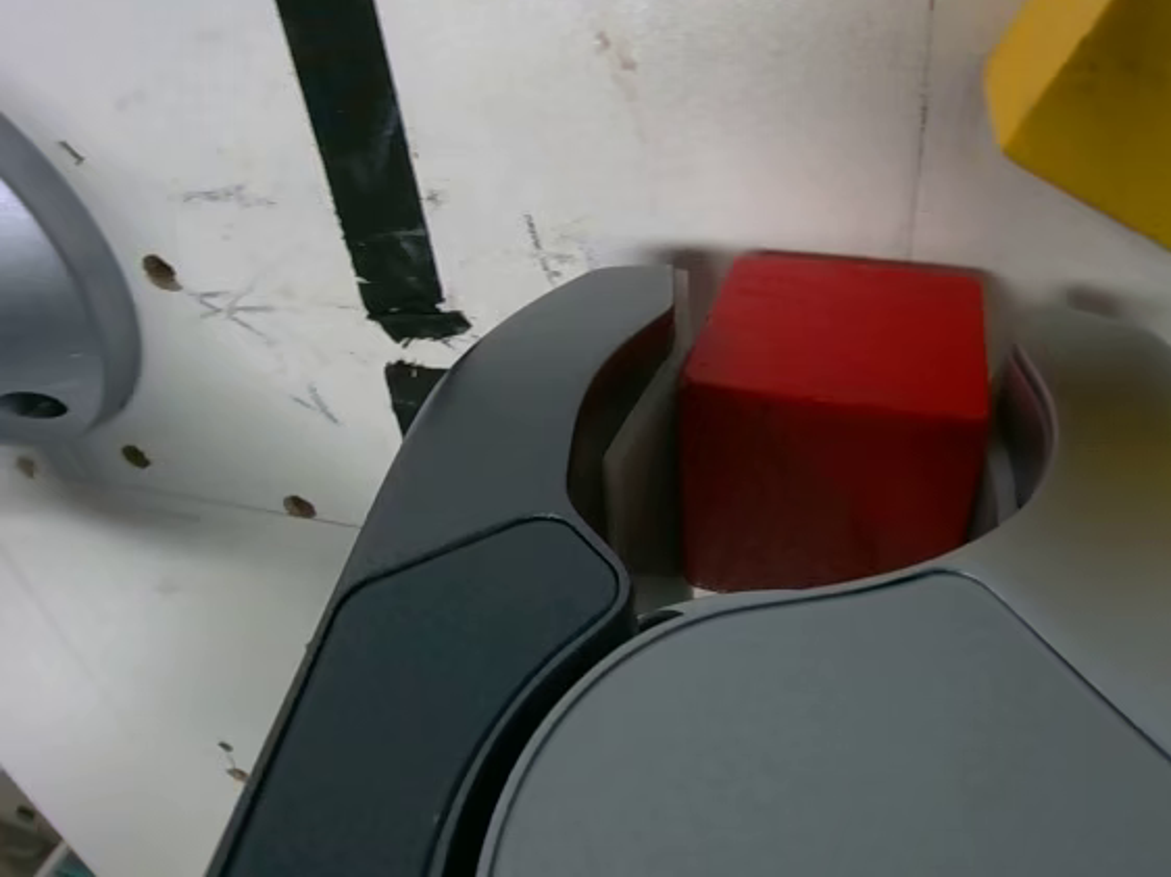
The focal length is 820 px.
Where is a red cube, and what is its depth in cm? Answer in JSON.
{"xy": [836, 396], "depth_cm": 10.4}
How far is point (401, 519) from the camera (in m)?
0.078
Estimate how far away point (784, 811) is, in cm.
5.1
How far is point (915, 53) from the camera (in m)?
0.120
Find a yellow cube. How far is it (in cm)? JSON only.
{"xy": [1159, 80], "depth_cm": 8.0}
